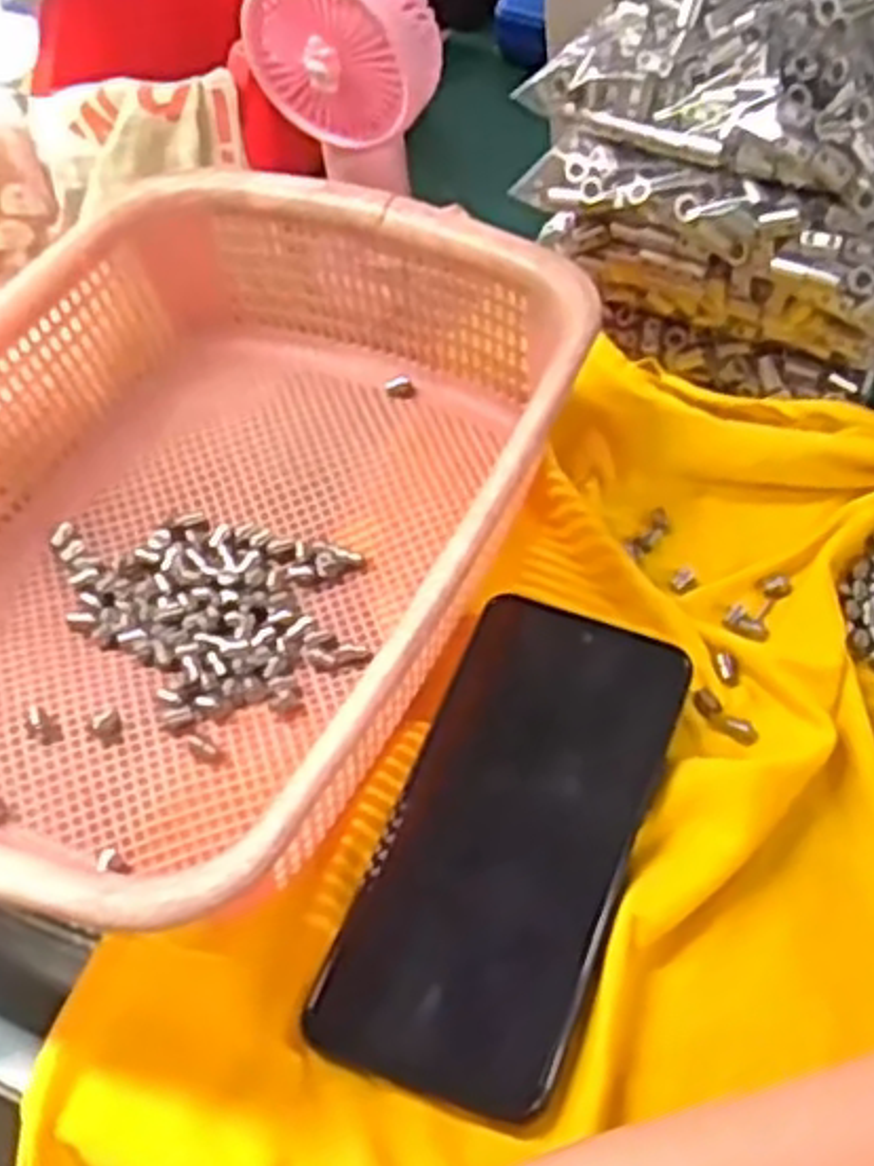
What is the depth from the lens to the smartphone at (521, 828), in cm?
38.2
